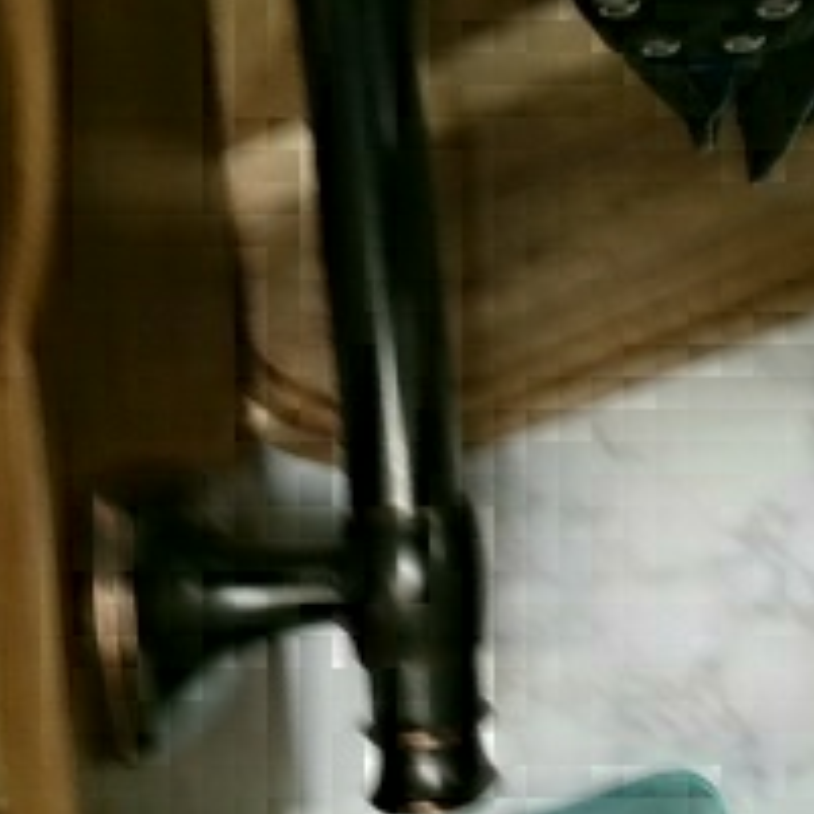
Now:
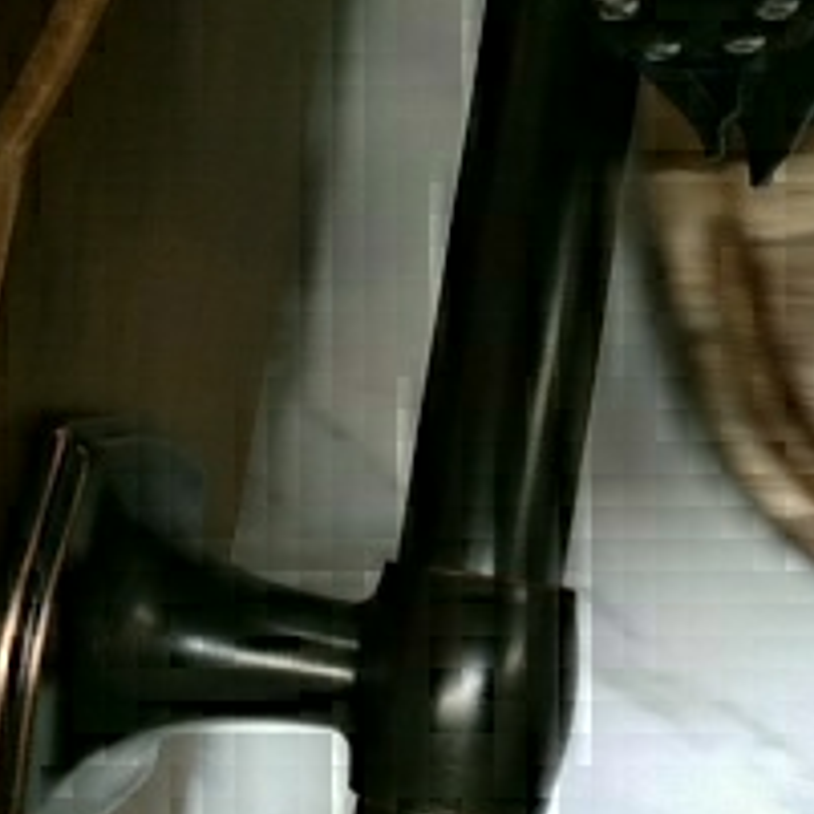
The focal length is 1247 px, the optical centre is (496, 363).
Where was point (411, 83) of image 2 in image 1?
out of view
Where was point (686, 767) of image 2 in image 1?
hidden
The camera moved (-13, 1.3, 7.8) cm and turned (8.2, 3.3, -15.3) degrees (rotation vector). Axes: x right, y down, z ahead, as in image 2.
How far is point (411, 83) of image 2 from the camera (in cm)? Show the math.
Match in image 1: out of view, so can't triangulate
Depth: about 24.8 cm
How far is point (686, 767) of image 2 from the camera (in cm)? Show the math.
Match in image 1: hidden, so can't triangulate
Depth: about 22.4 cm
